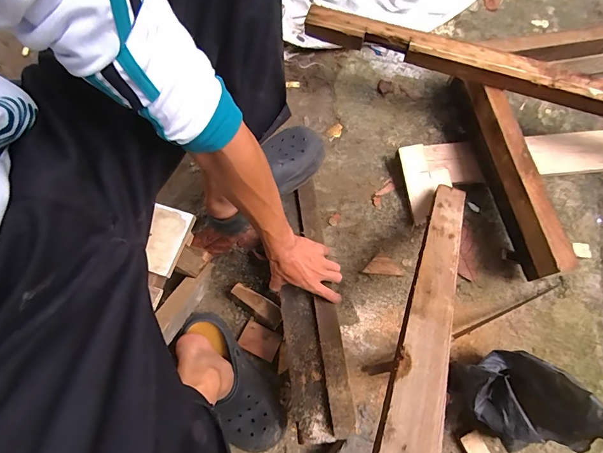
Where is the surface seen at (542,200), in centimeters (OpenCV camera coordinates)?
(43.7, -4.7, 65.4)

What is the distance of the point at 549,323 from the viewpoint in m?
0.742

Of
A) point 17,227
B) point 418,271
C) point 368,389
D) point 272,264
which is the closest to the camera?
point 17,227

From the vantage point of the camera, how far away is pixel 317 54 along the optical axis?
0.939 metres

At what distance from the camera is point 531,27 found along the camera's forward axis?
0.995m

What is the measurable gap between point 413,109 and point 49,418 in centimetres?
89.5

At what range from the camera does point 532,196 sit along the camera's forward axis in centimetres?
66.4

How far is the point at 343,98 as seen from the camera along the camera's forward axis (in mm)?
911

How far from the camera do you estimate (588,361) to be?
0.718 metres

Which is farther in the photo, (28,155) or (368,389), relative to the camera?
(368,389)

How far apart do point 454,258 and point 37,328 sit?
559mm

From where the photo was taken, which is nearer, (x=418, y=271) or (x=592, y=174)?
(x=418, y=271)

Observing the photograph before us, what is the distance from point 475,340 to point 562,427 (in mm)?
201

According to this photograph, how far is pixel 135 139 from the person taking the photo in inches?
16.86

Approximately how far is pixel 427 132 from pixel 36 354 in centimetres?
85.1

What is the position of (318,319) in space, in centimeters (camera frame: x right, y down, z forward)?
(3.0, 16.2, 63.2)

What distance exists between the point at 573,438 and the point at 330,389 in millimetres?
359

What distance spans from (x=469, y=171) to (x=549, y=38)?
33.5 cm

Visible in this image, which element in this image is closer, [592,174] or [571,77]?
[571,77]

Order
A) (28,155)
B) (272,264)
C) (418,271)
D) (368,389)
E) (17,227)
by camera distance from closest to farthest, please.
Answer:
(17,227)
(28,155)
(418,271)
(272,264)
(368,389)

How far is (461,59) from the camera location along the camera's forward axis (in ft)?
2.405

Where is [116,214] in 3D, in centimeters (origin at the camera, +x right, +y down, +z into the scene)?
(-21.5, -1.4, 41.7)

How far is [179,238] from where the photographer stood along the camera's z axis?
548 millimetres
